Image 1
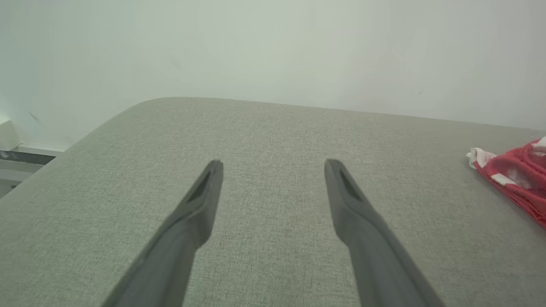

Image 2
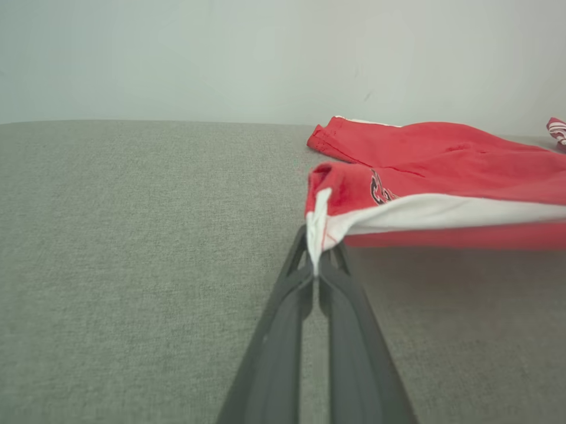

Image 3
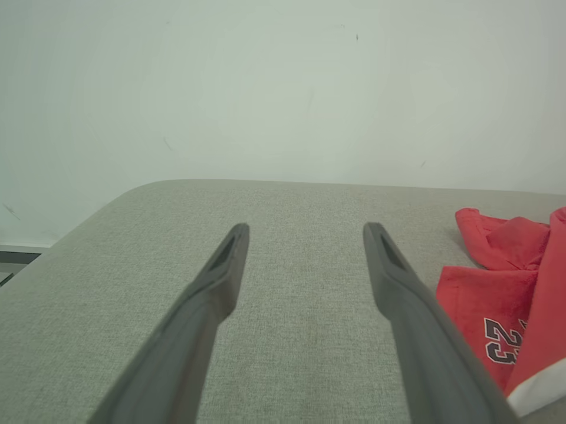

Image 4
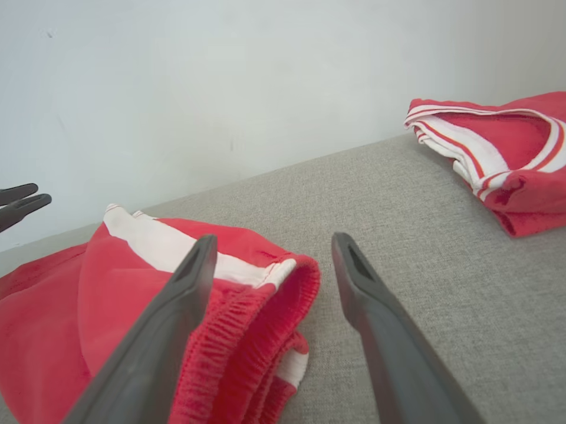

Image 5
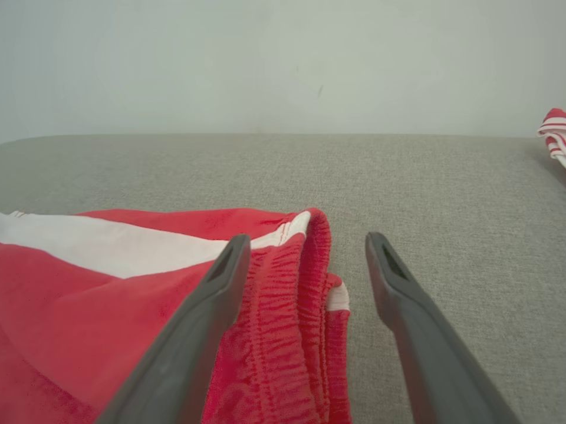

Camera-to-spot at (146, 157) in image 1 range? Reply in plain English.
The spot at (146, 157) in image 1 is at a depth of 11.8 inches.

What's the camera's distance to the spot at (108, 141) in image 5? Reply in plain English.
The estimated depth of the spot at (108, 141) in image 5 from the camera is 17.2 inches.

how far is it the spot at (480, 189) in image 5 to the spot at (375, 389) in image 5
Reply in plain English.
The distance separating the spot at (480, 189) in image 5 and the spot at (375, 389) in image 5 is roughly 7.4 inches.

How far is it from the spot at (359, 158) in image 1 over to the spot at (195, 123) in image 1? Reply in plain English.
Between the spot at (359, 158) in image 1 and the spot at (195, 123) in image 1, the distance is 9.4 inches.

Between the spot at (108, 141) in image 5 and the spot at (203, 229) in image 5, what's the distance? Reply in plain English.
The straight-line distance between the spot at (108, 141) in image 5 and the spot at (203, 229) in image 5 is 12.9 inches.

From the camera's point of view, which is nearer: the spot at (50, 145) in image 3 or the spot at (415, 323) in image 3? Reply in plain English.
Out of the spot at (50, 145) in image 3 and the spot at (415, 323) in image 3, closest to the camera is the spot at (415, 323) in image 3.

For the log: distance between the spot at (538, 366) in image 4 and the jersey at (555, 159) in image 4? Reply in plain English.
Going straight from the spot at (538, 366) in image 4 to the jersey at (555, 159) in image 4 covers 4.7 inches.

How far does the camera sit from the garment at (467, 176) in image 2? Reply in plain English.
Relative to the camera, the garment at (467, 176) in image 2 sits at a depth of 10.5 inches.

